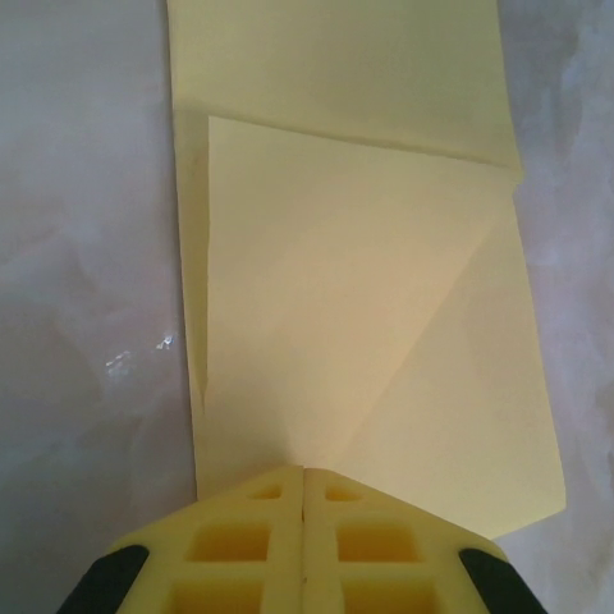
**From the wrist camera, does the paper at (360, 314) show up left or right of the gripper?**
Right

**In the gripper frame, where vertically is the paper at (360, 314) compared with the gripper's line of pointing? Roughly is fine. Say it as you would aloud.**
Up by twenty-four millimetres

**Would a 10 millimetres advance of the TCP along its approach vector fall short of the paper at (360, 314)? True or false?**
True

